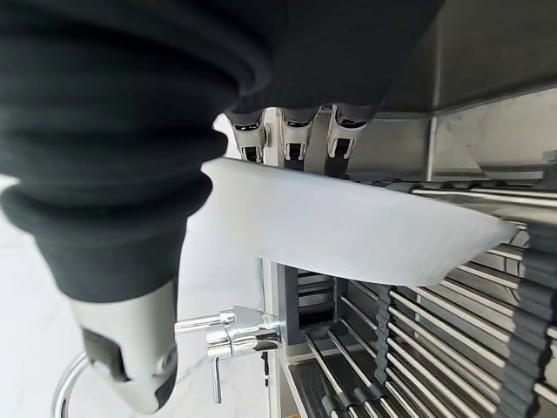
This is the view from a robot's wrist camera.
Is it the spot at x=313, y=232 or the spot at x=23, y=388 that's farther from the camera?
spot at x=23, y=388
Depth estimate for the spot at x=18, y=272, please. Use meters. Number only.
0.435
Is the spot at x=105, y=300 located more distant from the camera compared to the spot at x=70, y=341?
Nope.
What is the depth value of the spot at x=521, y=332? Use meters. Number only.
0.149
